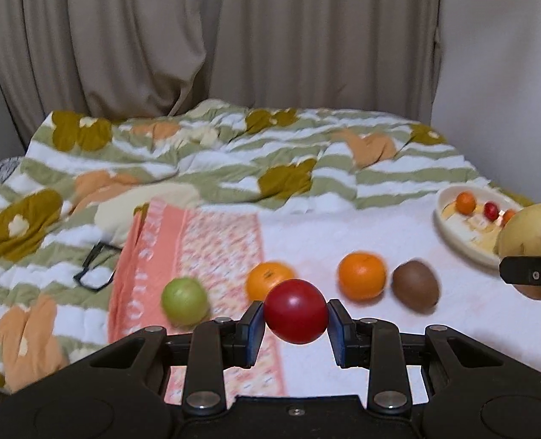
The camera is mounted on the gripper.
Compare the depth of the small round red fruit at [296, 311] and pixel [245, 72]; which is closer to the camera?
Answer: the small round red fruit at [296, 311]
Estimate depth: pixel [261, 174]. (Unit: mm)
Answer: 898 mm
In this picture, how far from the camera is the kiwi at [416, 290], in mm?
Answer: 313 mm
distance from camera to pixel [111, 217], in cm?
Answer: 72.2 cm
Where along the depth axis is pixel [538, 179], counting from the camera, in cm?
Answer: 78.8 cm
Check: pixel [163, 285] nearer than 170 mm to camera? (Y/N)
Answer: N
